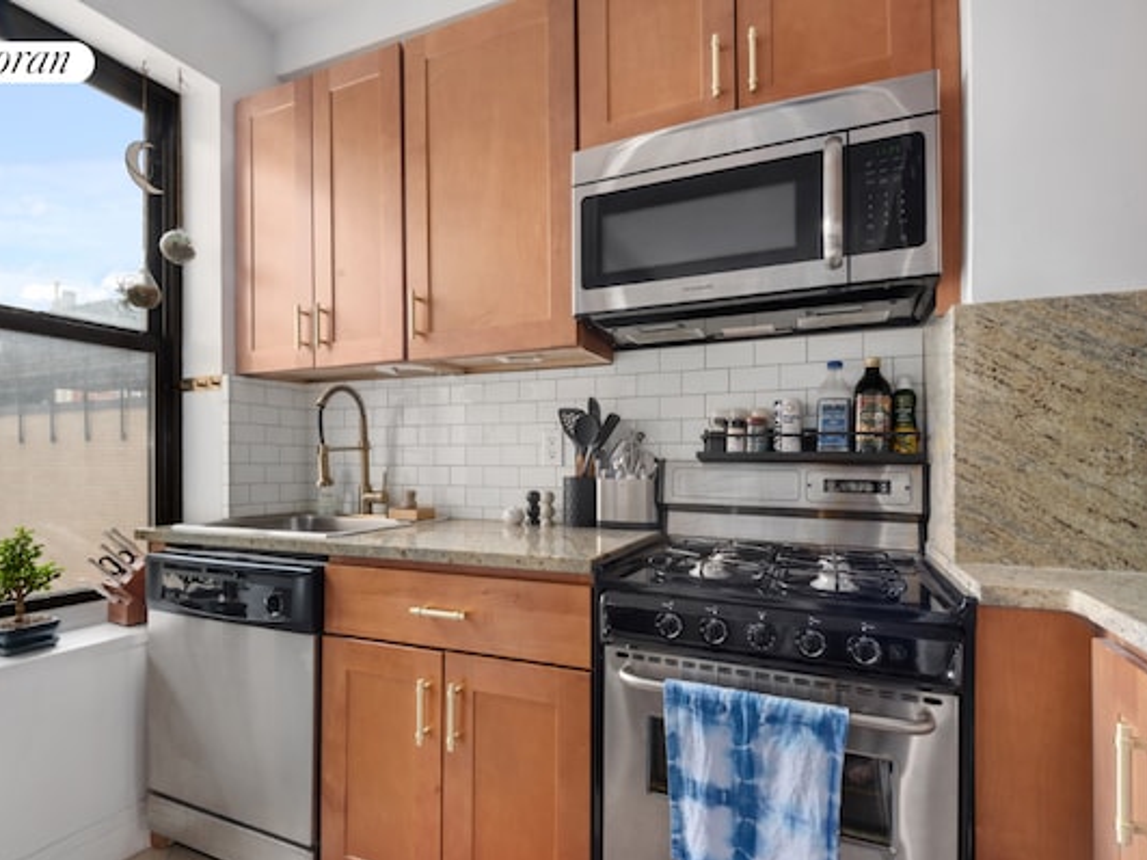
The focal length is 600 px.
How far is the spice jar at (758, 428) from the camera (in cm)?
173.5
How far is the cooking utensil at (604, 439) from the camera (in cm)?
194.4
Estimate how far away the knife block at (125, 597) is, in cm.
198.6
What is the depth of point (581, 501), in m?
1.927
